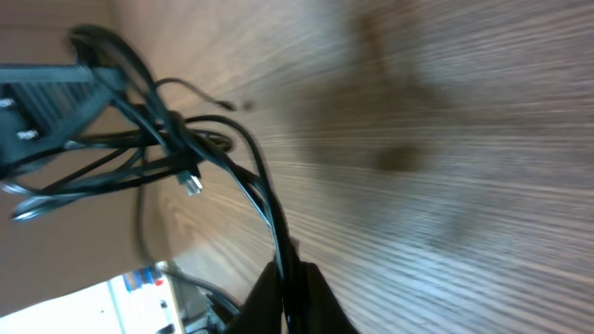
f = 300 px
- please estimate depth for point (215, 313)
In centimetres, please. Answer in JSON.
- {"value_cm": 51.9}
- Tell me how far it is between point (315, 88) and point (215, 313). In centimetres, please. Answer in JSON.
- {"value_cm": 45.9}
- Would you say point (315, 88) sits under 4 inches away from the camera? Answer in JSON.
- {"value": false}
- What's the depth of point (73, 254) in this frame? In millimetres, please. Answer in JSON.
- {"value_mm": 787}
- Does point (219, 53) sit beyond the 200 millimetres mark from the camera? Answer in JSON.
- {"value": true}
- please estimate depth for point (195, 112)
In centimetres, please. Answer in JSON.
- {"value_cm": 43.6}
